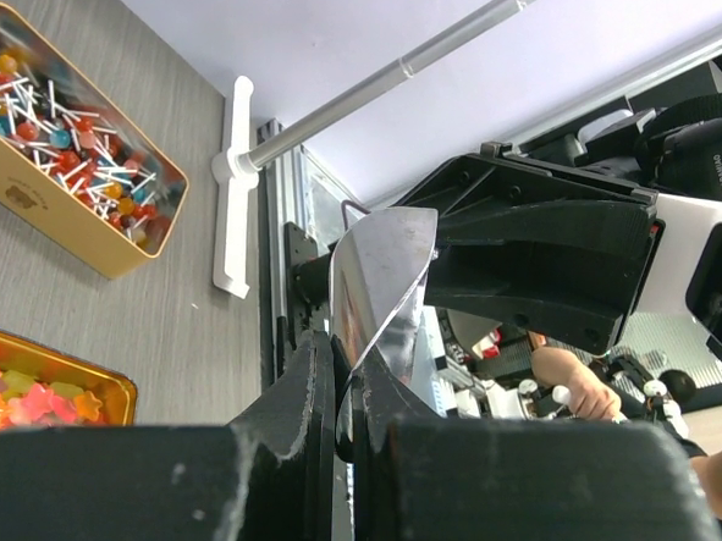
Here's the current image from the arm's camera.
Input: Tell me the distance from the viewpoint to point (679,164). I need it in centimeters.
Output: About 23.1 cm from the camera.
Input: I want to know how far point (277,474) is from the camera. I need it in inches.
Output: I'd estimate 1.7 in.
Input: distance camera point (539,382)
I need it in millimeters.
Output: Maybe 1216 mm.
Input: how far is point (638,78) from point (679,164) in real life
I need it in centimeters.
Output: It's about 71.0 cm.
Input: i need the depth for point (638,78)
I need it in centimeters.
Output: Its depth is about 80.9 cm.
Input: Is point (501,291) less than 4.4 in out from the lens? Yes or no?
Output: No
